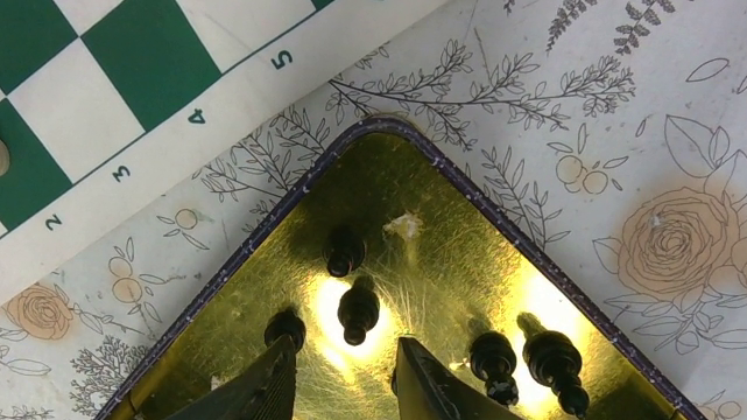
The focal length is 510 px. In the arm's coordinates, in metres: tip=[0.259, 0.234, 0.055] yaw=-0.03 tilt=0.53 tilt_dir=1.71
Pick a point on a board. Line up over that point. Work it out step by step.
Board: at (117, 88)
Going straight down, the gripper lands at: (359, 295)
Gap right in the image: about -0.085 m
Gap up in the image: about 0.074 m
Image right, in the arm's axes = (cos(yaw), sin(yaw)) = (cos(-0.03), sin(-0.03)) = (1.000, -0.030)
Image up, in the arm's axes = (-sin(yaw), cos(yaw)) = (0.030, 1.000)
Move = gap right * image right + gap up * image up = -0.085 * (1.000, -0.030) + 0.074 * (0.030, 1.000) = (-0.083, 0.077) m
New position = tip + move = (0.259, 0.234) + (-0.083, 0.077) = (0.176, 0.311) m
Length of the move = sqrt((-0.083)^2 + 0.077^2) = 0.113 m
Lined up already (within 0.02 m)? 0.113 >= 0.02, so no
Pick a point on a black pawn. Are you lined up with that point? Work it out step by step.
Black pawn: at (491, 352)
Going straight down, the gripper lands at: (359, 295)
Gap right in the image: about 0.051 m
Gap up in the image: about -0.020 m
Image right, in the arm's axes = (cos(yaw), sin(yaw)) = (cos(-0.03), sin(-0.03)) = (1.000, -0.030)
Image up, in the arm's axes = (-sin(yaw), cos(yaw)) = (0.030, 1.000)
Move = gap right * image right + gap up * image up = 0.051 * (1.000, -0.030) + (-0.020) * (0.030, 1.000) = (0.050, -0.022) m
New position = tip + move = (0.259, 0.234) + (0.050, -0.022) = (0.309, 0.212) m
Length of the move = sqrt(0.050^2 + (-0.022)^2) = 0.055 m
Lined up (within 0.02 m)? 0.055 >= 0.02, so no
